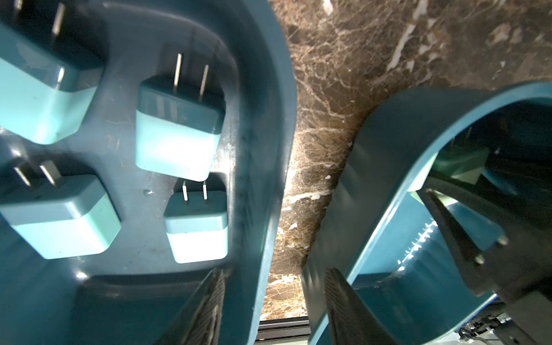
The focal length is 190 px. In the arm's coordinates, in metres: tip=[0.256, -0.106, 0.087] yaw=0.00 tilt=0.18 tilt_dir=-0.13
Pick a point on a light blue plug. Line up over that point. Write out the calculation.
Light blue plug: pixel (50, 72)
Where the gripper would land: (270, 264)
Gap right in the picture ≈ -0.085 m
Gap up in the picture ≈ 0.084 m
Picture right, in the arm's axes = (cos(yaw), sin(yaw)) = (cos(0.00), sin(0.00)) = (1.000, 0.000)
Picture up, in the arm's axes = (-sin(yaw), cos(yaw)) = (0.000, 1.000)
Move = gap right × picture right + gap up × picture up = -0.085 × (1.000, 0.000) + 0.084 × (0.000, 1.000) = (-0.085, 0.084) m
Goal = tip + move = (0.256, -0.106) + (-0.085, 0.084) = (0.171, -0.022) m
Distance to move = √((-0.085)² + 0.084²) = 0.120 m
Lined up before moving (within 0.02 m)? 0.120 ≥ 0.02, so no
